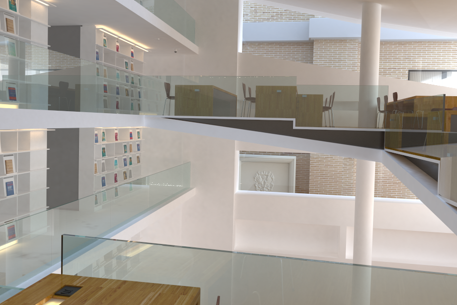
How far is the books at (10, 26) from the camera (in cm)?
650.1
